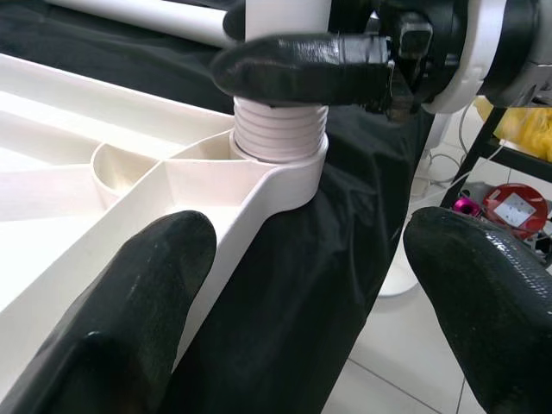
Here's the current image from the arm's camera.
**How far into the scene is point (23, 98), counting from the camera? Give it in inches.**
9.5 in.

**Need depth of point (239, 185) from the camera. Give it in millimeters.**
188 mm.

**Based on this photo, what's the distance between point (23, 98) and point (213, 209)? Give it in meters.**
0.170 m.

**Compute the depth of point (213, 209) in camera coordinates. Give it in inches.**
7.4 in.

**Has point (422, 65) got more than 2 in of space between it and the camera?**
Yep.

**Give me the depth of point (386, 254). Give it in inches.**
9.0 in.

